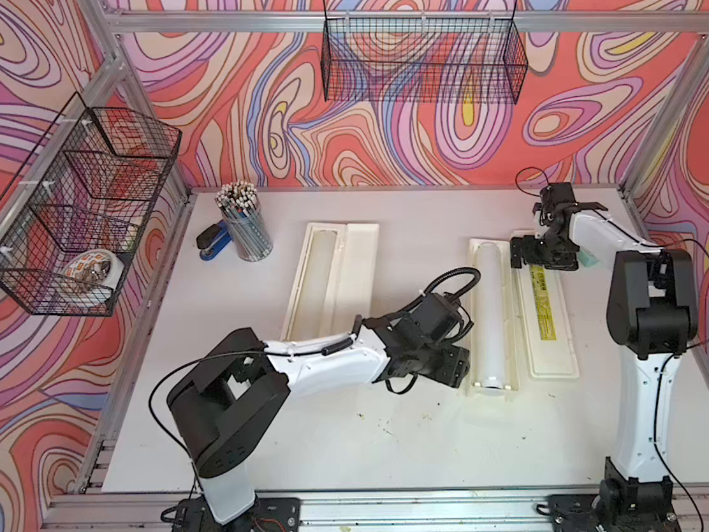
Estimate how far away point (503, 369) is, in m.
0.881
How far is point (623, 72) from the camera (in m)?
1.026
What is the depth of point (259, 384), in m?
0.501
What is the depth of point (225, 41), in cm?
96.3
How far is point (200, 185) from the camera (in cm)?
125.2
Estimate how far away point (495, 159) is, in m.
1.206
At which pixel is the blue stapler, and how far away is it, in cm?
(211, 241), 107.1 cm
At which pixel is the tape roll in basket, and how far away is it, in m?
(101, 265), 0.744 m
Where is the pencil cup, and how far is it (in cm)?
(238, 201), 95.0 cm
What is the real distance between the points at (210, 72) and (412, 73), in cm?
43.7
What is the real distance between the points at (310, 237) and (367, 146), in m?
0.294
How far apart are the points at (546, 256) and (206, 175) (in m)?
0.870
